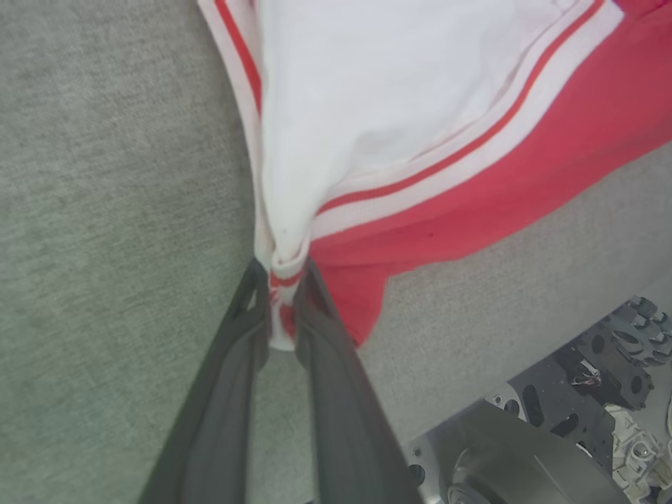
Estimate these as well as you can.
In terms of distance to the camera, which is greater: the surface at (544, 194) or the surface at (190, 313)?
(A) the surface at (190, 313)
(B) the surface at (544, 194)
Answer:
(B)
From the camera, how far is the surface at (340, 153)?
(A) 37.8 centimetres
(B) 19.4 centimetres
(C) 5.1 centimetres
(D) 10.0 centimetres
Answer:
(D)
At what distance from the camera does the surface at (222, 301) appear?
(A) 10.6 centimetres
(B) 6.0 centimetres
Answer:
(A)
Find the real distance, not the image one, between the surface at (544, 194) and the surface at (560, 250).
(A) 3.4 centimetres
(B) 10.3 centimetres
(C) 5.9 centimetres
Answer:
(A)
Is the surface at (248, 232) further away from the camera than the surface at (560, 250)?
(A) No
(B) Yes
Answer:
(A)
